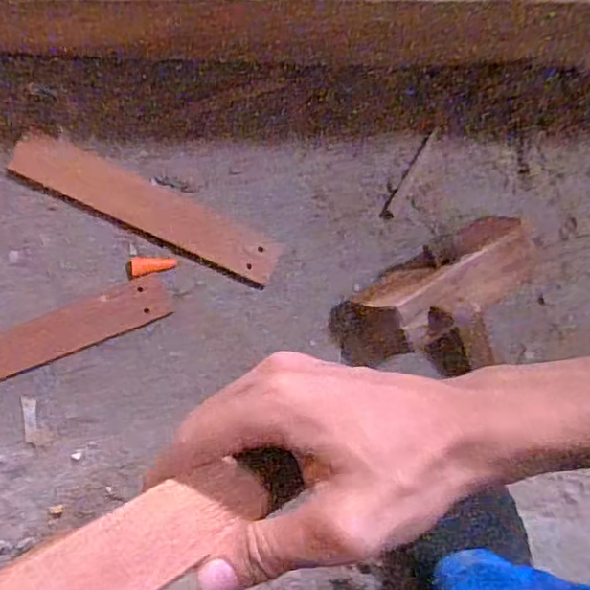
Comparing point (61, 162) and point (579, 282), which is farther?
point (579, 282)

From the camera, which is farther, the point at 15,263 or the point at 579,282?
the point at 579,282

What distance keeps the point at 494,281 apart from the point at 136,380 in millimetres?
291

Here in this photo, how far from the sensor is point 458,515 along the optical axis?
50.0 centimetres

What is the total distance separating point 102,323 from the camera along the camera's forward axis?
456mm

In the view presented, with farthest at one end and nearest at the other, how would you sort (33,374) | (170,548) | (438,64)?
(438,64) > (33,374) > (170,548)

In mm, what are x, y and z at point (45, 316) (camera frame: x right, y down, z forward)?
(-202, 18, 453)

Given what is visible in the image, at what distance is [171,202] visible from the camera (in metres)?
0.470

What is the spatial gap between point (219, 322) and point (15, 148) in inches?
8.24

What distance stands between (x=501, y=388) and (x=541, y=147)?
35.1 cm

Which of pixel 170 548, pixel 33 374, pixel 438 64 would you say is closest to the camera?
pixel 170 548

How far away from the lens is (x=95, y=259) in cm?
45.9

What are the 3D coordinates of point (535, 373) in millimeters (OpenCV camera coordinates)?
(93, 32, 239)

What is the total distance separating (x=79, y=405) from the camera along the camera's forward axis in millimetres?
450

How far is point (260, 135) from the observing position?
1.598ft

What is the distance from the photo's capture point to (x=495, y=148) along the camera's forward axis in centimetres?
52.2

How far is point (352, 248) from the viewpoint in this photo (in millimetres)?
500

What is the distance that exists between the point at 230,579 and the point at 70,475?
0.283 m

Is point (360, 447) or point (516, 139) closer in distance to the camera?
point (360, 447)

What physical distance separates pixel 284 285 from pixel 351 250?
0.064 meters

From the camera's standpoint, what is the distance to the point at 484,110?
51.4 cm

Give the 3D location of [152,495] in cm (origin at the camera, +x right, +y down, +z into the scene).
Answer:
(-5.8, 8.2, 22.6)

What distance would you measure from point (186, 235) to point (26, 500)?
0.818ft
